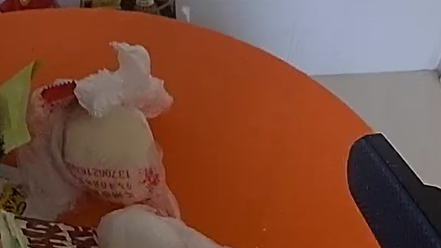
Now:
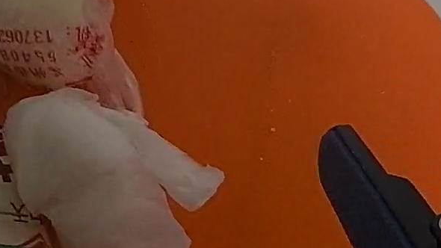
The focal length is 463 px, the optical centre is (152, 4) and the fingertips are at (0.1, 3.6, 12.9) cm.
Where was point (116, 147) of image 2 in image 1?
[169, 236]
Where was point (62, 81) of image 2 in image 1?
[132, 200]
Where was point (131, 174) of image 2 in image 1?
out of view
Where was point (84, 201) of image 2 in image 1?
out of view
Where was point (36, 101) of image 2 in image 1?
[119, 213]
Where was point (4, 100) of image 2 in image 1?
[88, 210]
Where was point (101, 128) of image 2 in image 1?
[160, 226]
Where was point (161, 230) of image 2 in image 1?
out of view
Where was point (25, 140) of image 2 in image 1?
[113, 236]
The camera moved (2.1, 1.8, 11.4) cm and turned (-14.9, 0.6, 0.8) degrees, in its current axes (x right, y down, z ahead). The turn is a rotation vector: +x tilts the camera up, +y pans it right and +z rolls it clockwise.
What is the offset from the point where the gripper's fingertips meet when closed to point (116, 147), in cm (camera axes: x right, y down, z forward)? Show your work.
Same point in image 1: (169, 236)
Lens distortion: too large to triangulate
Depth ≈ 14.1 cm
Right of the camera = (x − centre x) × depth ÷ focal length = (116 − 152) × 14.1 ÷ 463 = -1.1 cm
Down from the camera = (y − centre y) × depth ÷ focal length = (147 − 4) × 14.1 ÷ 463 = 4.4 cm
Offset = (right, down, depth) − fingertips = (-1.1, 4.4, 14.1) − (0.1, 3.6, 12.9) = (-1.2, 0.8, 1.2) cm
If I closed now, would that point be between the fingertips? maybe
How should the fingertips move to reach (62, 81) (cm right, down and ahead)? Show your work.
Same point in image 1: (132, 200)
Lens distortion: large, but it has little effect on this depth
Corrected for the turn = (132, 200) rotated by (14.9, -0.6, -0.8) degrees = (130, 70)
Disparity in x = 130 − 62 = 68 px
Pixels from centre = 130 − 152 = -22 px
Depth = (focal length × move right − pixels from centre × move ahead) ÷ disparity = (463 × 2.1 − (-22) × 11.4) ÷ 68 = (972.3 − (-250.8)) ÷ 68 = 1223.1 ÷ 68 = 18.0 cm
Right of the camera = (x − centre x) × depth ÷ focal length = (62 − 152) × 18.0 ÷ 463 = -3.5 cm
Down from the camera = (y − centre y) × depth ÷ focal length = (81 − 4) × 18.0 ÷ 463 = 3.0 cm
Offset = (right, down, depth) − fingertips = (-3.5, 3.0, 18.0) − (0.1, 3.6, 12.9) = (-3.6, -0.6, 5.1) cm
If I closed now, would that point be between the fingertips? no
